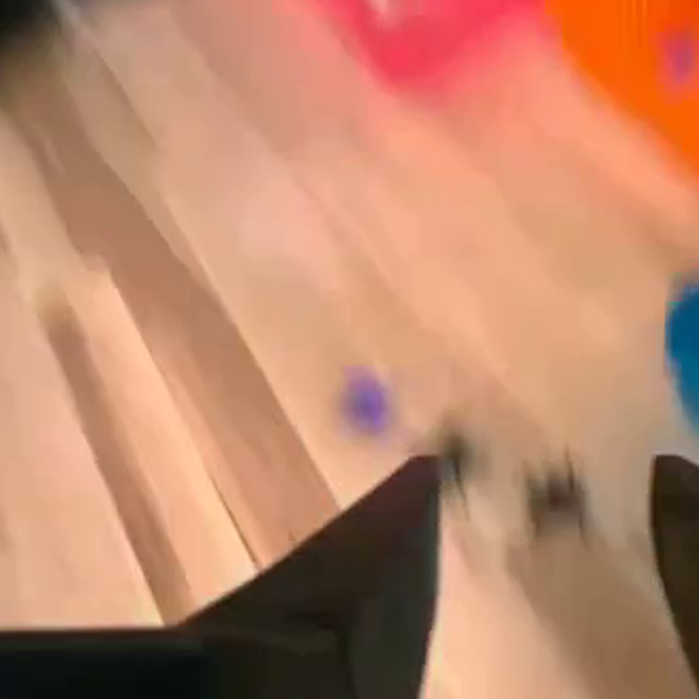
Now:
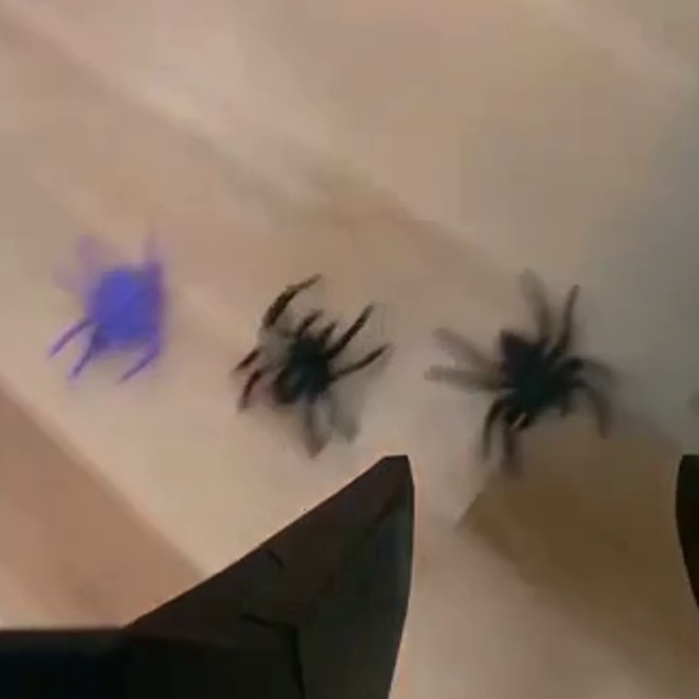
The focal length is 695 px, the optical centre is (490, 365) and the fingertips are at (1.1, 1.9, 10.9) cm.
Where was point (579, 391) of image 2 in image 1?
[574, 511]
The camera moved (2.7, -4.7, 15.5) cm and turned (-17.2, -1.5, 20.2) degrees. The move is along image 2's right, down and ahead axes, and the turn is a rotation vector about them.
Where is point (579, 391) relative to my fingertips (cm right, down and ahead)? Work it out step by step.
Match in image 1: (574, 511)
Lens distortion: small
With the camera's turn undone = (574, 511) rotated by (17.2, 1.5, -20.2) degrees = (600, 264)
Disparity in y = 264 - 391 = -127 px
Pixels from centre = 264 - 365 = -101 px
Depth = (focal length * move down - pixels from centre * move ahead) / disparity = (695 * (-4.7) - (-101) * 15.5) / (-127) = (-3266.5 - (-1565.5)) / (-127) = -1701 / (-127) = 13.4 cm
Right of the camera = (x - centre x) * depth / focal length = (579 - 490) * 13.4 / 695 = 1.7 cm
Down from the camera = (y - centre y) * depth / focal length = (391 - 365) * 13.4 / 695 = 0.5 cm
Offset = (right, down, depth) - fingertips = (1.7, 0.5, 13.4) - (1.1, 1.9, 10.9) = (0.6, -1.4, 2.5) cm
Would the fingertips close on that exact spot? no
